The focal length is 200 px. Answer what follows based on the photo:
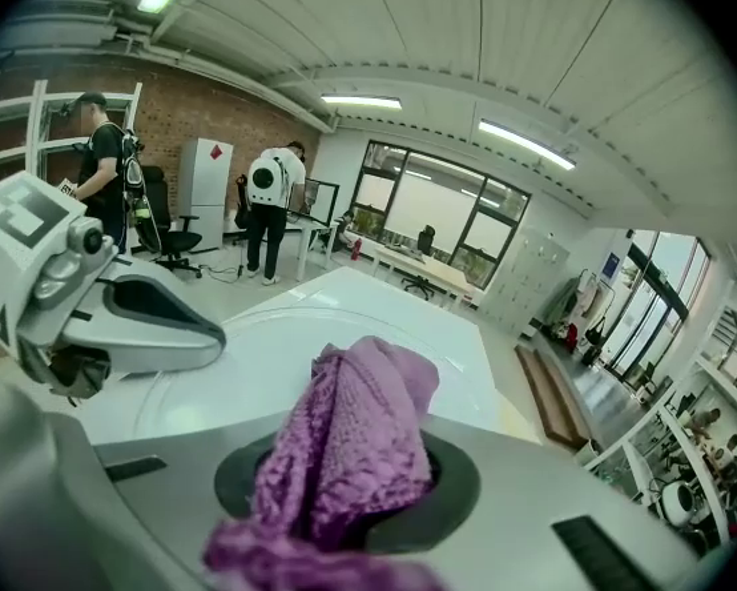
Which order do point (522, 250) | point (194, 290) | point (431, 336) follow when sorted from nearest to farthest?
point (431, 336) < point (194, 290) < point (522, 250)

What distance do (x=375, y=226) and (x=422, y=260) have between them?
8.691 ft

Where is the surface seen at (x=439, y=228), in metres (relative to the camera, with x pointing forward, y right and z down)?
(4.151, 1.538, -1.447)

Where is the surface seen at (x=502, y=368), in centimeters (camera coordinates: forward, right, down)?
(237.9, 182.6, 95.5)

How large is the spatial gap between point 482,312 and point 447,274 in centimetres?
197.6

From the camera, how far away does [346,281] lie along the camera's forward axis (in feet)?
1.187

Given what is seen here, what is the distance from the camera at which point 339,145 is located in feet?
13.238

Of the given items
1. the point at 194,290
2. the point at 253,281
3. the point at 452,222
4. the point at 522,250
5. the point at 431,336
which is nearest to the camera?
the point at 431,336

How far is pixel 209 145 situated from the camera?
67.18 inches

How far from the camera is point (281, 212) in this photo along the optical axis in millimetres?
1942

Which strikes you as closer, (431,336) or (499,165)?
(431,336)

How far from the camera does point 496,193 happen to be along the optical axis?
3.485 metres

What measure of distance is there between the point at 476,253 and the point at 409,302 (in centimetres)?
436.7

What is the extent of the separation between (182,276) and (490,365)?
152.84 inches

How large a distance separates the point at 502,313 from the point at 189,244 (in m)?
4.713

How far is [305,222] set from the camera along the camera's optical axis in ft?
7.431

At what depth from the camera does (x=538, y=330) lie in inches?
135.30

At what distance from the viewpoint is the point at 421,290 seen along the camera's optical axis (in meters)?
3.793

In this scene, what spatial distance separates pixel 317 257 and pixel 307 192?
1.436 metres

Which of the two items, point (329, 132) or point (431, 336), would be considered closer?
point (431, 336)

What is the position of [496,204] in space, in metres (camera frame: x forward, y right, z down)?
(3.555, 2.599, -1.843)

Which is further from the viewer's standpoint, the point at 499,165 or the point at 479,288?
the point at 479,288

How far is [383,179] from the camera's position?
4169 millimetres
